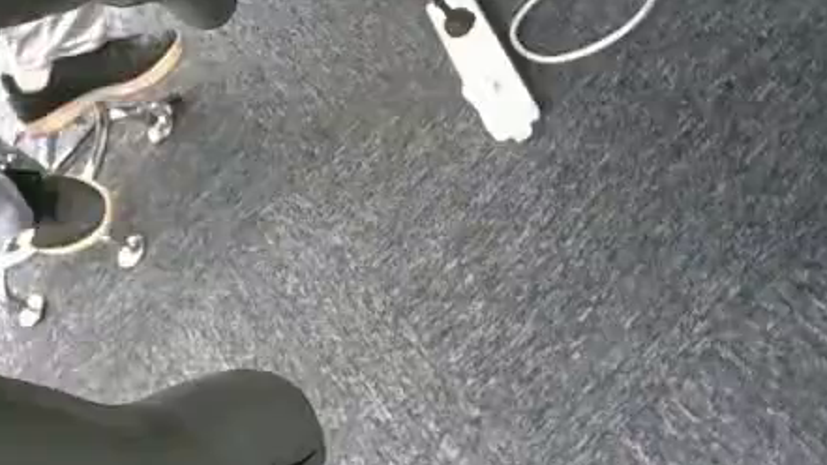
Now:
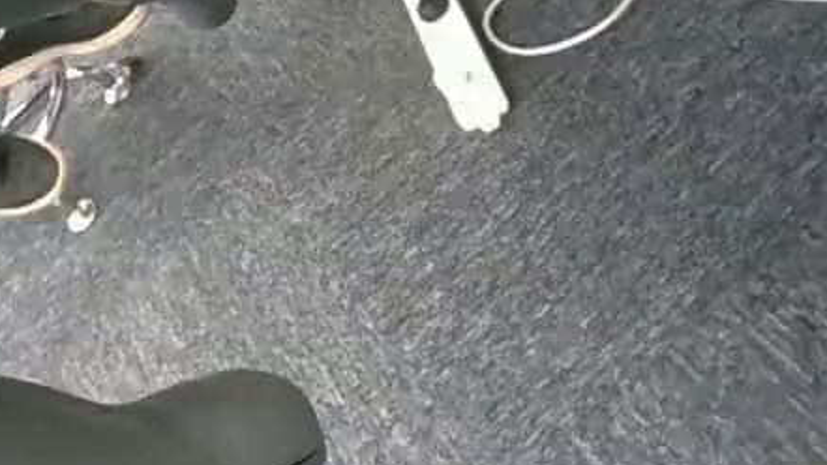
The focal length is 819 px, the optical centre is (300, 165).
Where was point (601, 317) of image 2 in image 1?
[644, 316]
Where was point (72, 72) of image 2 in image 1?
[115, 113]
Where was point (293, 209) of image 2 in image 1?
[334, 230]
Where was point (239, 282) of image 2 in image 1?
[284, 305]
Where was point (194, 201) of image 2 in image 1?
[237, 230]
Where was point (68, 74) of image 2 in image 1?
[112, 115]
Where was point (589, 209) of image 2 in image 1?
[627, 209]
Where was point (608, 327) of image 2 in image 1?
[652, 325]
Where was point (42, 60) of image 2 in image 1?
[86, 104]
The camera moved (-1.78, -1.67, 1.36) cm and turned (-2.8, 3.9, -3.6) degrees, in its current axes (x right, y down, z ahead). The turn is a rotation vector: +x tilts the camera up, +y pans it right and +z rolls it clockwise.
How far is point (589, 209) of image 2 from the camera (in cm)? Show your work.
In image 1: (627, 209)
Lens distortion: small
With the camera's turn undone = (627, 209) rotated by (2.8, -3.9, 3.6) degrees = (561, 187)
Disparity in x = 561 - 589 = -28 px
Pixels from centre = 561 - 300 = 261 px
Depth = (focal length * move right - pixels from centre * move ahead) / disparity = (819 * (-1.78) - 261 * 1.36) / (-28) = (-1457.82 - 354.96) / (-28) = -1812.78 / (-28) = 64.7 cm
